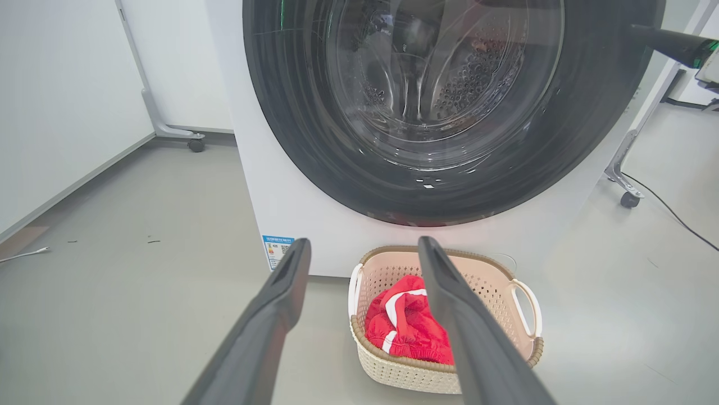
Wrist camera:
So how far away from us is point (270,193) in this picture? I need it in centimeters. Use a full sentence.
From where the picture was taken, point (270,193) is about 47 cm away.
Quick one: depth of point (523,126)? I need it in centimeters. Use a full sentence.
The camera is separated from point (523,126) by 38 cm.
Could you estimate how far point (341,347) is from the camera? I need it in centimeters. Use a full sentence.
Point (341,347) sits 49 cm from the camera.
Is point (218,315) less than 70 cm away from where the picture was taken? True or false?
True
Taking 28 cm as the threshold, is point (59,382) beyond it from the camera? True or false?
True
